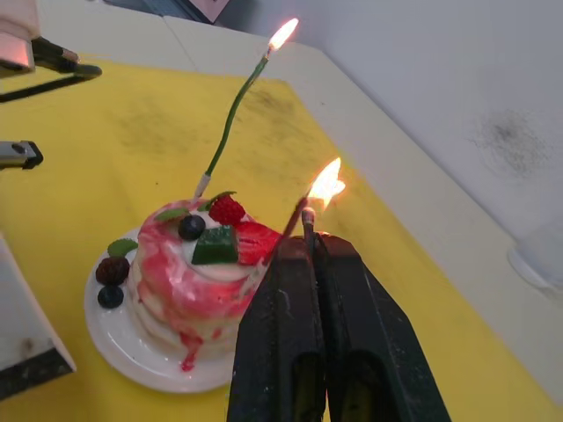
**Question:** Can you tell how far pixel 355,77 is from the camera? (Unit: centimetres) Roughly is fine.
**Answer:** Approx. 77 centimetres

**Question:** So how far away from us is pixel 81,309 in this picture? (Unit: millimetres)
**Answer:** Approx. 211 millimetres

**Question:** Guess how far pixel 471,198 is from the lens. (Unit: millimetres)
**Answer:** Approx. 606 millimetres

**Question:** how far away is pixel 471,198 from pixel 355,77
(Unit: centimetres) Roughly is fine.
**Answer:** Approx. 37 centimetres

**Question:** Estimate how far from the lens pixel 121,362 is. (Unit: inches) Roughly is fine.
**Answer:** Approx. 7 inches

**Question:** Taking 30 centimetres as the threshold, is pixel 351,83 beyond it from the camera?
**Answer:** Yes

